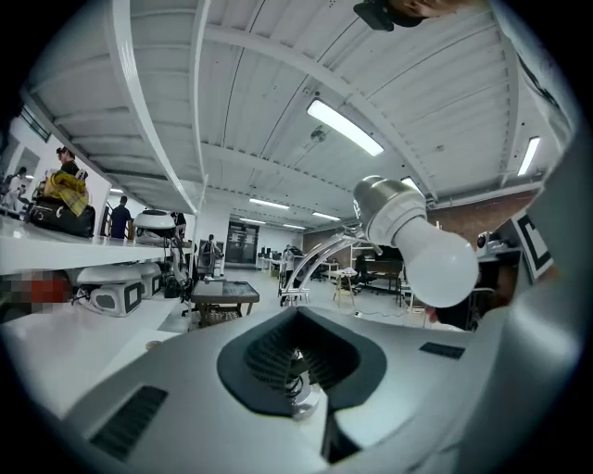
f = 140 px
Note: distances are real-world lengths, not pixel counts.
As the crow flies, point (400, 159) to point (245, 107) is 2.70 metres.
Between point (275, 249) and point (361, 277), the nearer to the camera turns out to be point (361, 277).
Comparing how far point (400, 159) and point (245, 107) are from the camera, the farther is point (400, 159).
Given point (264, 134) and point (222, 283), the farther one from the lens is point (264, 134).
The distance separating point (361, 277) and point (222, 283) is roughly 3.73 metres.
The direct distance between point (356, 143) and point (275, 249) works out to 4.44 metres.
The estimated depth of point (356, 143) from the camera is 1.50 metres.
